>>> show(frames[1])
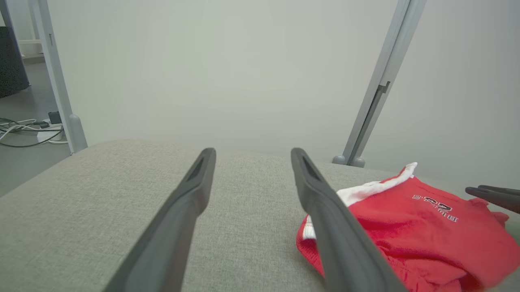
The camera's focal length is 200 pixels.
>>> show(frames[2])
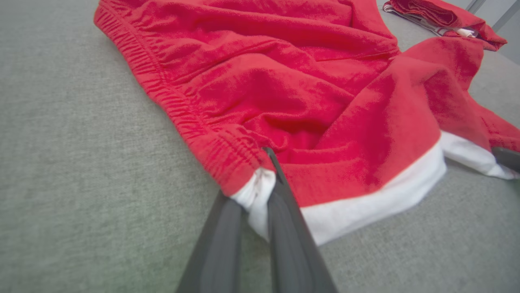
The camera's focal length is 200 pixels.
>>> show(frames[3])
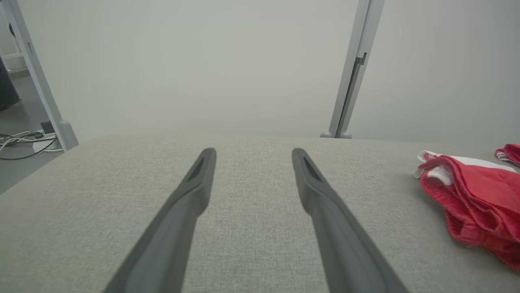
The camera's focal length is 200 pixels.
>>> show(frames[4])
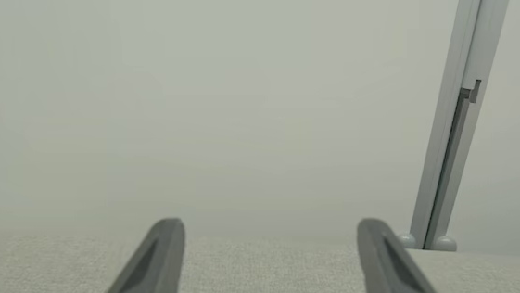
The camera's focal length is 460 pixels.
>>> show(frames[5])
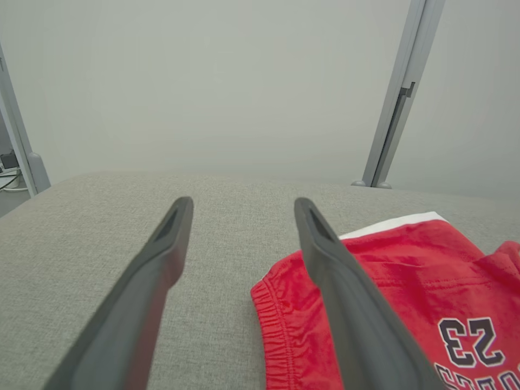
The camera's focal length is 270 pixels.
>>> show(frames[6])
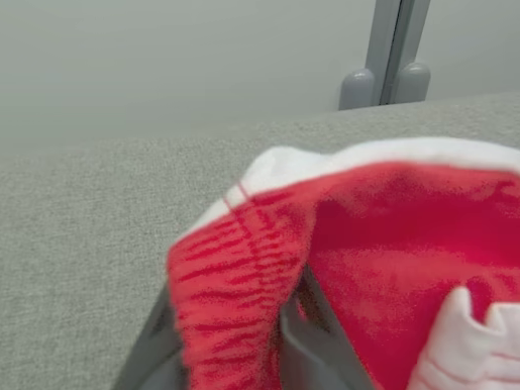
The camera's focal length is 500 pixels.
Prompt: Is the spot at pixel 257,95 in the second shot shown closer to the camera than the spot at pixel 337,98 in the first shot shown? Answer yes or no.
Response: Yes.

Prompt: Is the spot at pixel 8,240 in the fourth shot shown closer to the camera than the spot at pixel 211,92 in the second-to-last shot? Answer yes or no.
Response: Yes.

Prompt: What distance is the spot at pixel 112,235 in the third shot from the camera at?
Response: 7.7 in.

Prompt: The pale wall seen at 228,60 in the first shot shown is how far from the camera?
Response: 23.1 in.

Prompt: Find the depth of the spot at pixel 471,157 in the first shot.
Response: 25.6 in.

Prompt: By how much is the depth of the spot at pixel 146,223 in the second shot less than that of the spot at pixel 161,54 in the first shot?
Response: 19.9 in.

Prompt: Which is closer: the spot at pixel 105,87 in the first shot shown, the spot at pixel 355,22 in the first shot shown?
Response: The spot at pixel 355,22 in the first shot shown.

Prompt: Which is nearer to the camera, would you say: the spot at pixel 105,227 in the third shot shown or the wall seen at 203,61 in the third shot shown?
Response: The spot at pixel 105,227 in the third shot shown.

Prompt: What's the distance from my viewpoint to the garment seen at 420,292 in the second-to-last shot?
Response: 8.0 in.

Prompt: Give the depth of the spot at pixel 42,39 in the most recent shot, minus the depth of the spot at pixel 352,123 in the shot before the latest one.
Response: -6.5 in.

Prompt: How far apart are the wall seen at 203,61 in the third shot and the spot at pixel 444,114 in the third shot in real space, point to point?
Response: 32.1 in.

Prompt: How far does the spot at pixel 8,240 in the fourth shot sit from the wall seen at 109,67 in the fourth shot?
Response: 12.8 in.

